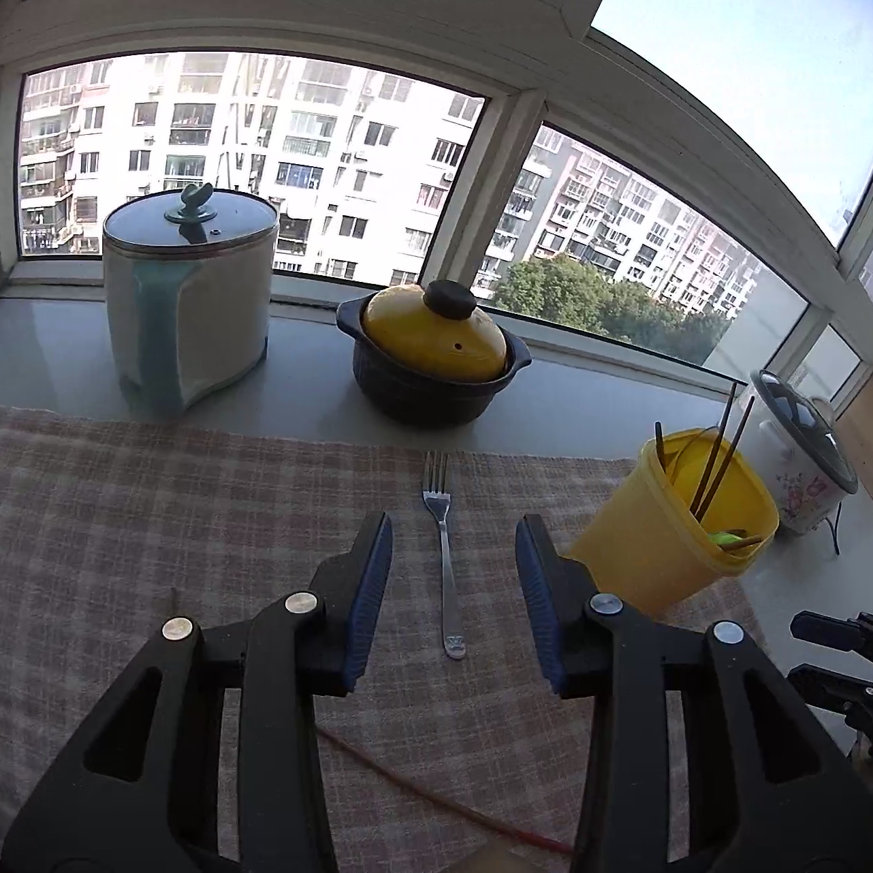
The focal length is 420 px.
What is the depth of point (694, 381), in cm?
77.3
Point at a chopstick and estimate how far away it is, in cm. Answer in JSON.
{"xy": [716, 447], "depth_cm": 31.4}
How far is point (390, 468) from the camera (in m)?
0.362
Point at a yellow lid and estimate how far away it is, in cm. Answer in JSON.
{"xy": [436, 330], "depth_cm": 36.8}
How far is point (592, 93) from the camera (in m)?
0.342
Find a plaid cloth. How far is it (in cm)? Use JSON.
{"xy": [235, 511], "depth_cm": 27.8}
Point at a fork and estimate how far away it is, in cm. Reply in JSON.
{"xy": [436, 465], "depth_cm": 38.1}
